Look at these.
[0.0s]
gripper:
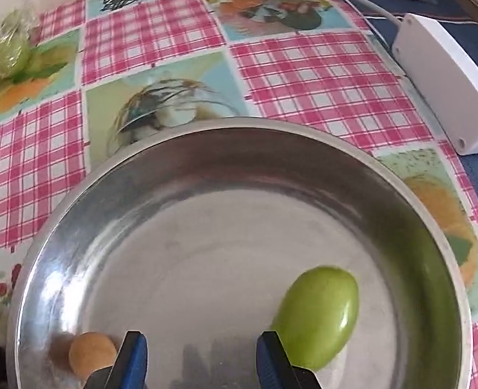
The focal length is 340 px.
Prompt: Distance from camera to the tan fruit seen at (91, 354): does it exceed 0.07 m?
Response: Yes

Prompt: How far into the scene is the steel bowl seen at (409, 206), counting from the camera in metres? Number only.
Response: 0.158

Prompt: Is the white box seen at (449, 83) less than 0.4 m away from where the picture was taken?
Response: Yes

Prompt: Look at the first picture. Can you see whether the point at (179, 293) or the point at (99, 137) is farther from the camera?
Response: point at (99, 137)

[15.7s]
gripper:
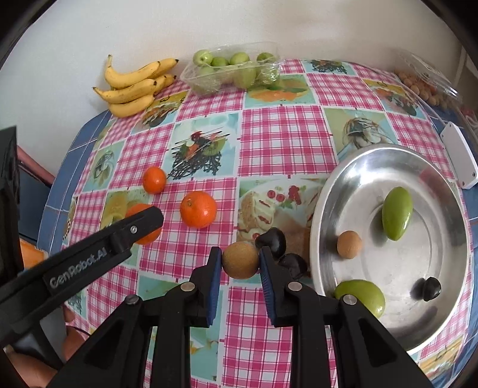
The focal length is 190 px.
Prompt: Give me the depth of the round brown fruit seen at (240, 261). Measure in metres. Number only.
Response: 0.113

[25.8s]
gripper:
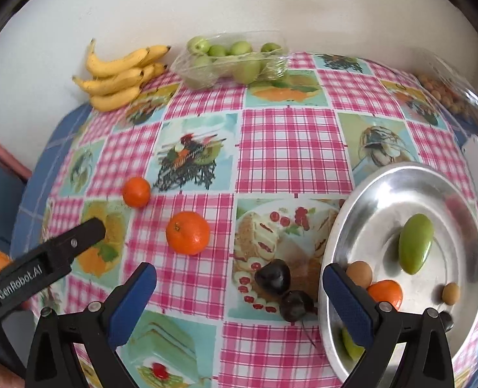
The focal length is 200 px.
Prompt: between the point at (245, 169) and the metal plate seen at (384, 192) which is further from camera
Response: point at (245, 169)

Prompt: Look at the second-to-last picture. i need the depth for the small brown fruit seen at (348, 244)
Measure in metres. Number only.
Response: 0.143

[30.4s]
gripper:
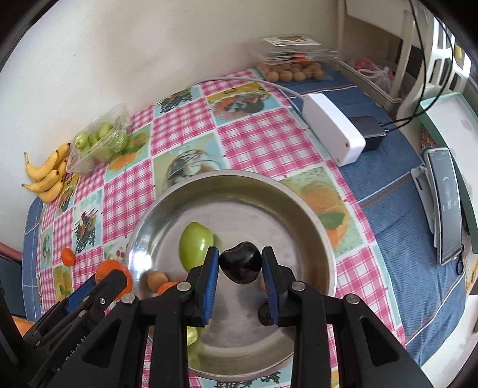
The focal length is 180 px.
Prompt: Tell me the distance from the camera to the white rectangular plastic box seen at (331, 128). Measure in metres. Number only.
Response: 0.202

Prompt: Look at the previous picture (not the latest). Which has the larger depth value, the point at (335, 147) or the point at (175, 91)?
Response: point at (175, 91)

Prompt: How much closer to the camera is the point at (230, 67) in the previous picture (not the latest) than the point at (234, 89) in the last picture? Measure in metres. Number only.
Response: 0.090

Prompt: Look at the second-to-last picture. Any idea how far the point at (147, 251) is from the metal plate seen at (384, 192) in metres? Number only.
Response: 0.256

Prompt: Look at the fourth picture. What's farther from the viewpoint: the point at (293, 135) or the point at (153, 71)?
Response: point at (153, 71)

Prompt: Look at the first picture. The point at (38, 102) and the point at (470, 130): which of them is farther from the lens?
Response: point at (38, 102)

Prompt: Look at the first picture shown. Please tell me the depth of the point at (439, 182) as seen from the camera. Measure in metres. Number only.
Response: 0.202

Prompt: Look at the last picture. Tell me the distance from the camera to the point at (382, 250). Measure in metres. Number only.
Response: 0.167

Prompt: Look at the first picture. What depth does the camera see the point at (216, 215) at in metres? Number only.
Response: 0.192

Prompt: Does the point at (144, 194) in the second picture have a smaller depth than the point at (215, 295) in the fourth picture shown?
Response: No

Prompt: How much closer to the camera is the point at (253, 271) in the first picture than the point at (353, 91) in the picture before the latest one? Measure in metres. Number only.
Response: 0.063

